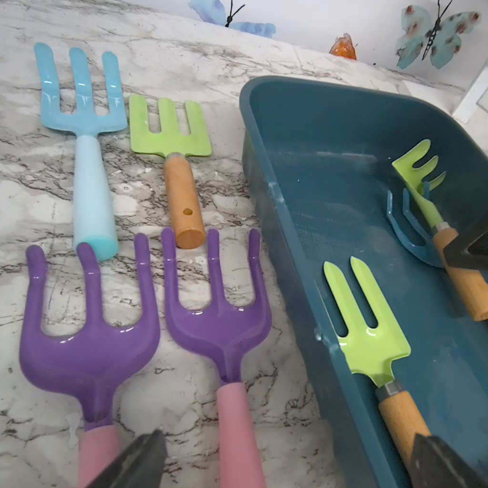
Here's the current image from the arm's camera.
**In the camera image, the green hand rake is present on which side of the pink handle: left or right?**
right

**If a robot cleared objects in order of distance from the camera, nearest first, would the green hand rake be cleared before the pink handle?**
no

**Suppose the green hand rake gets carried past the pink handle to its far side. Would it go left or right across the image?**
left

**Would the camera flash's light be stronger by the time it reached the pink handle than at the green hand rake?**
yes

